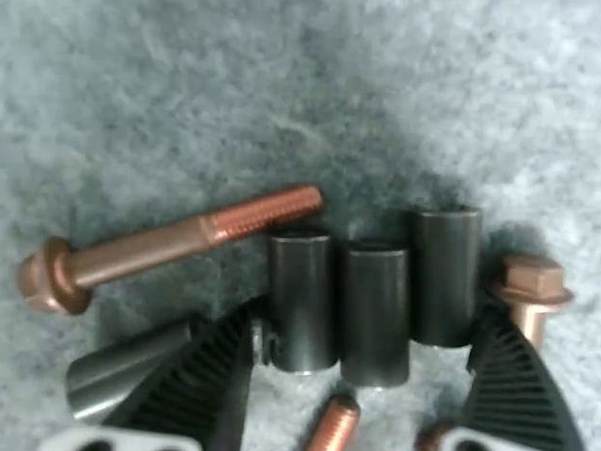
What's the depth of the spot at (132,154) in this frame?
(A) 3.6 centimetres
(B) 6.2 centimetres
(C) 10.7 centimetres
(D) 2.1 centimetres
(C)
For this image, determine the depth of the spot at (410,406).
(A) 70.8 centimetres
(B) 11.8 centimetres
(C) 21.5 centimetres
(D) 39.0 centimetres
(B)
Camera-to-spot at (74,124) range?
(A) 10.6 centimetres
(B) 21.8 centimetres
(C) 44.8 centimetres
(A)
